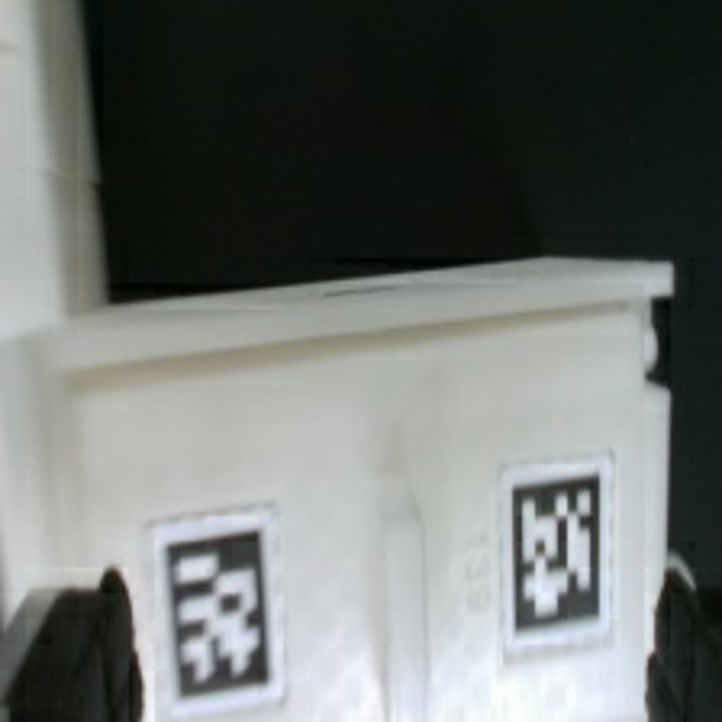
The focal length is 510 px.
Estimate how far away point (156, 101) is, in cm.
15.1
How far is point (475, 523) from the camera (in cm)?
11.1
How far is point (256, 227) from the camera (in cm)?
15.7
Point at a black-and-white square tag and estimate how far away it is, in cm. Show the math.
Pixel: (556, 514)
Edges: (505, 557), (612, 554)
Apparent size = √((612 - 505)² + (557 - 554)²) = 107 px
Physical size ≈ 2.5 cm
Depth = focal length · physical size / apparent size = 510 · 2.5 / 107 = 11.9 cm
